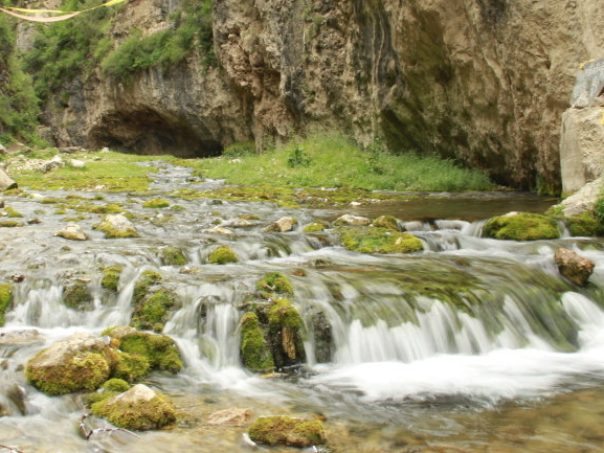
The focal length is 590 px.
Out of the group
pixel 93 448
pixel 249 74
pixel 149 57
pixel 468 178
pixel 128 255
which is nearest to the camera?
pixel 93 448

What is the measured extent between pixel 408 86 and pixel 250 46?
1130 centimetres

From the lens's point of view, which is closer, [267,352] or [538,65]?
[267,352]

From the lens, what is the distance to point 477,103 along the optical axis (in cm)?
1477

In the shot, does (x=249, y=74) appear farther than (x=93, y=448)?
Yes

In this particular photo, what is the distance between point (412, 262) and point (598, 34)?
19.8ft

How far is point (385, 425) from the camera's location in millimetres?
4279

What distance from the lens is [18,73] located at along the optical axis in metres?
31.8

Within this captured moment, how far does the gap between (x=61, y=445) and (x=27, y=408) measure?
55 cm

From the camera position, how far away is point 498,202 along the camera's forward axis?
1300 centimetres

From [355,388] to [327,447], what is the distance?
3.72 ft

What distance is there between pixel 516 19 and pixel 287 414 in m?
10.7

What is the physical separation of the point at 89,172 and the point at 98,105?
2192cm

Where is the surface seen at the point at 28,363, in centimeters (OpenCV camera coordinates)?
(-208, 104, 436)

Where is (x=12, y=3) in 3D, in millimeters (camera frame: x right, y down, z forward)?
(-24004, -18485, 45847)

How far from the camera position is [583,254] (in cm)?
797

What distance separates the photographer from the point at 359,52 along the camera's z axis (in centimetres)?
1900

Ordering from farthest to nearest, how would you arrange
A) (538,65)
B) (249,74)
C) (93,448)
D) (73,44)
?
(73,44)
(249,74)
(538,65)
(93,448)

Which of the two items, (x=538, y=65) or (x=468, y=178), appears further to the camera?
(x=468, y=178)

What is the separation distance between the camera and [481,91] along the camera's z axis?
1446 centimetres

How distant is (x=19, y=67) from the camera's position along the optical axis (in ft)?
108

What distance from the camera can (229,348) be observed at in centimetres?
543

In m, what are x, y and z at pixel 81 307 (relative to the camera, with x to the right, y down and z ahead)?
(-2.32, 0.85, 6.07)
